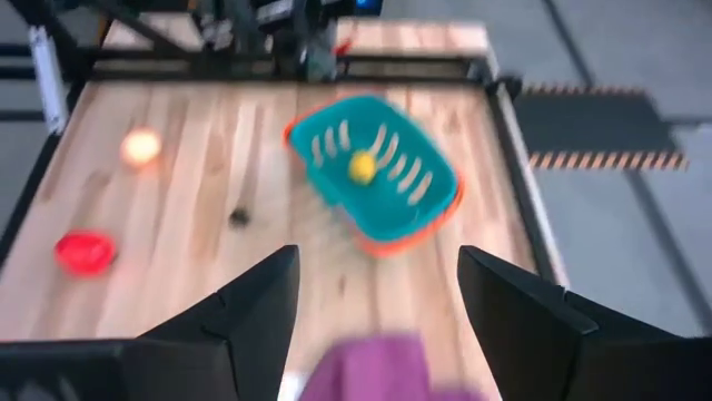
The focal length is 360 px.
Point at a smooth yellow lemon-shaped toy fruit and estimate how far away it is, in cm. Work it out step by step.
Pixel: (362, 165)
Edge pixels: (357, 183), (367, 153)
Apparent size = √((367 − 357)² + (183 − 153)²) = 32 px
Actual size ≈ 4.8 cm
Distance = focal length × actual size ÷ apparent size = 360 × 4.8 ÷ 32 = 54.0 cm
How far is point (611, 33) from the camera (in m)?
2.283
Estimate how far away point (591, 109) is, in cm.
189.7
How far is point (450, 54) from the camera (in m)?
0.717
